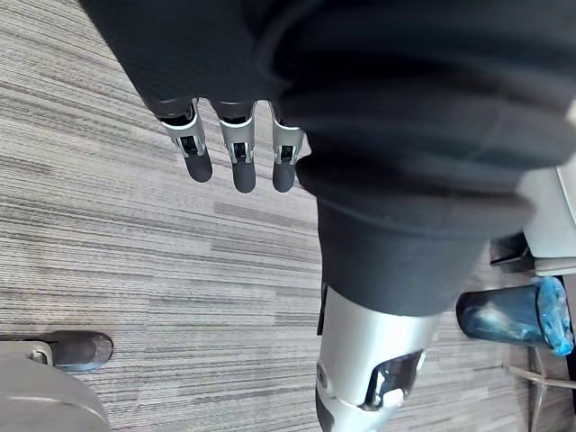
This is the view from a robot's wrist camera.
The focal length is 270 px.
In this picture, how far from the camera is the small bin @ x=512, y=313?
37.2 inches
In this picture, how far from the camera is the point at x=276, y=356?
24.7 inches
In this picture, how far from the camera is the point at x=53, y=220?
18.6 inches
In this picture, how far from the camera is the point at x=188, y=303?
21.8 inches
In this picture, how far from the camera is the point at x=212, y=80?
3.3 inches
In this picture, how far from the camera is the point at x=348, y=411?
4.0 inches
